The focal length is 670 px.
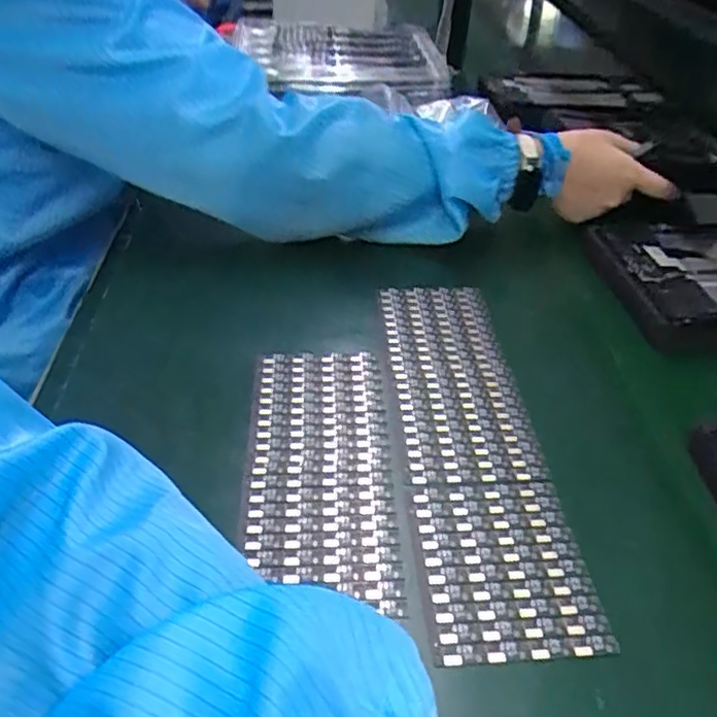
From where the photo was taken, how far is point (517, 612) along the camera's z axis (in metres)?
0.315

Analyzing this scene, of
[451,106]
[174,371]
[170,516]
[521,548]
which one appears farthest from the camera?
[451,106]

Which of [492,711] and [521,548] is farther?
[521,548]

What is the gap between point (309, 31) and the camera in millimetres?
965

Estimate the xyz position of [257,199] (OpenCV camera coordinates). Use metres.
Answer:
(-0.081, -0.127, 0.538)

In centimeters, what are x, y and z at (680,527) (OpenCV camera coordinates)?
(16.8, 8.9, 35.2)

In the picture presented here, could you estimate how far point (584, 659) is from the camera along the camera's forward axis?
298mm

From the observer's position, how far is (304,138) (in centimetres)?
50.8

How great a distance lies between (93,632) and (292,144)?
0.371m

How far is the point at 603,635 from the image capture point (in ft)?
1.002

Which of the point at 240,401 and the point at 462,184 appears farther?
the point at 462,184

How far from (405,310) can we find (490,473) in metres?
0.164

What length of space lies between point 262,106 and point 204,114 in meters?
0.050

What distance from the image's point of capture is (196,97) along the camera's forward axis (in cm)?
52.8

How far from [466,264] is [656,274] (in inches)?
5.91

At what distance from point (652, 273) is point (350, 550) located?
0.345 m

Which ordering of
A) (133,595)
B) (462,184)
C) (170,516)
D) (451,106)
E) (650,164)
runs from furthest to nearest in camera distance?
1. (451,106)
2. (650,164)
3. (462,184)
4. (170,516)
5. (133,595)

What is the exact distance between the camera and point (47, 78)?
0.540m

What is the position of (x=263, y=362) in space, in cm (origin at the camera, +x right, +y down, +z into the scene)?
(-6.4, 0.2, 45.1)

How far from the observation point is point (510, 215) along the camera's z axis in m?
0.597

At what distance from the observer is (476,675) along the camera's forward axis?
295mm

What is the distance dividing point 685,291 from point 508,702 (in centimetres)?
35.8

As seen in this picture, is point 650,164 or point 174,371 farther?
point 650,164
